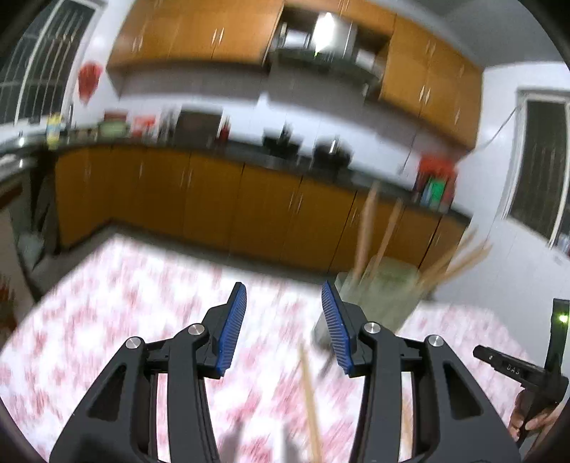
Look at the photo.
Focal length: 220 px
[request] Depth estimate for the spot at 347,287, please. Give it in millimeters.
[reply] 258 mm
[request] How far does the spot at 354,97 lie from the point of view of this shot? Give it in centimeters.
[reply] 163.3 cm
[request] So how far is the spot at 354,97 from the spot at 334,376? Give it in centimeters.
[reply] 203.8 cm
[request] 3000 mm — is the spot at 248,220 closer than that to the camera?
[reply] Yep
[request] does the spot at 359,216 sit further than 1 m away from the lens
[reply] Yep
